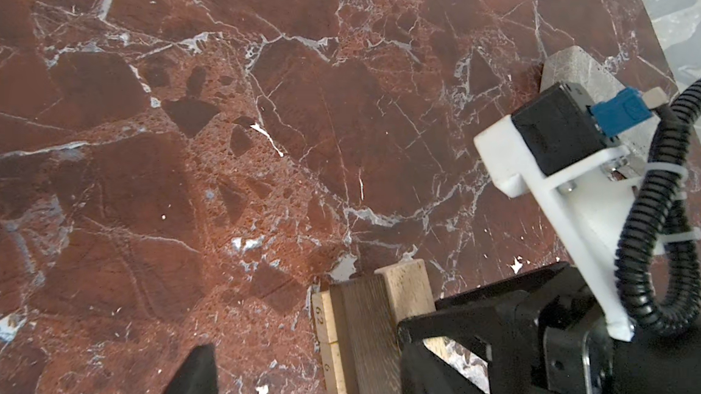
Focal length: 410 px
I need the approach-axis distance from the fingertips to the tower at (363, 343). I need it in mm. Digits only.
89
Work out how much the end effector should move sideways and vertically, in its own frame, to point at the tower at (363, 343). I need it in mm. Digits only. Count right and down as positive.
28, 103
